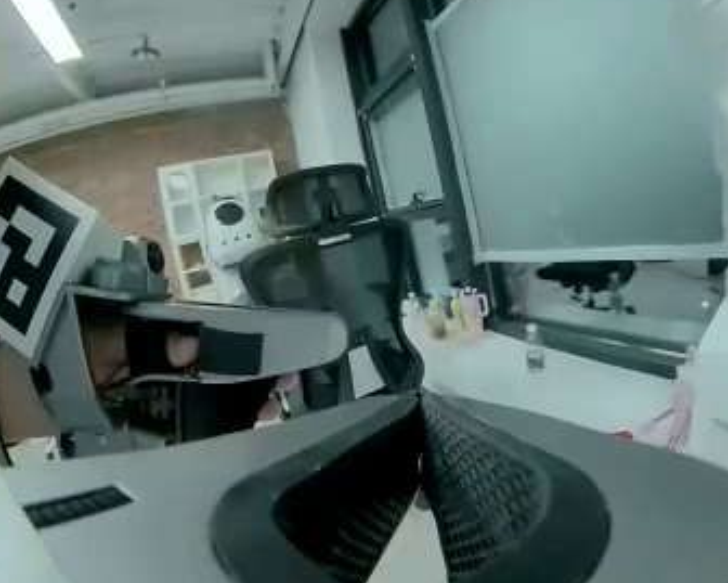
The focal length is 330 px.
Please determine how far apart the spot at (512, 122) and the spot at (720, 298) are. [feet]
Close to 3.3 feet.
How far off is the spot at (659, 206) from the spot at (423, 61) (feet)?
Around 4.1 feet, point to point.
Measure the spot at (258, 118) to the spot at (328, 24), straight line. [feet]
Close to 4.0 feet.
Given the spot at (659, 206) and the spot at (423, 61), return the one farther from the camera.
That's the spot at (423, 61).
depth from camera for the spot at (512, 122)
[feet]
The camera is 3.6 feet from the spot at (512, 122).
